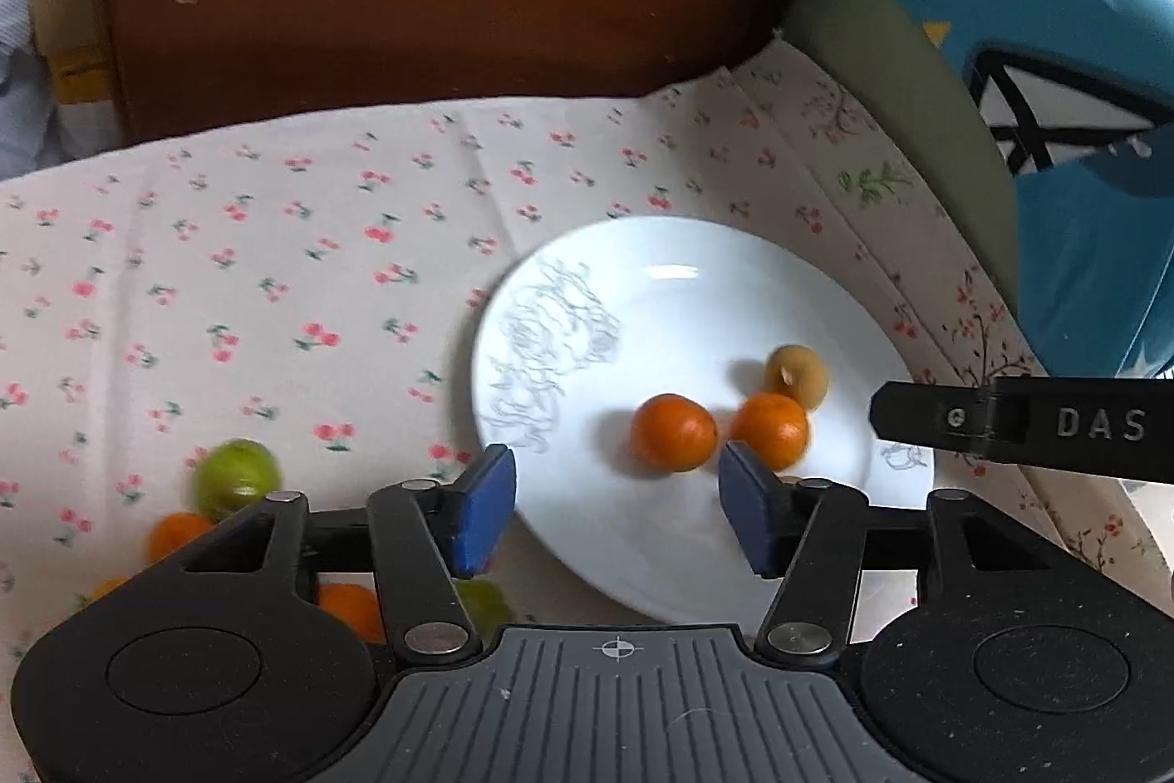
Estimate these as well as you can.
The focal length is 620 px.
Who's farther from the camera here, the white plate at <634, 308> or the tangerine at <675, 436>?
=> Looks like the white plate.
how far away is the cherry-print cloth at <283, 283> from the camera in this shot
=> Its depth is about 9.7 inches.
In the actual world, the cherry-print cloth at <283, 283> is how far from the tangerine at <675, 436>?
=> It's about 7.1 inches.
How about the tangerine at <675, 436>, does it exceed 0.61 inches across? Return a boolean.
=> True
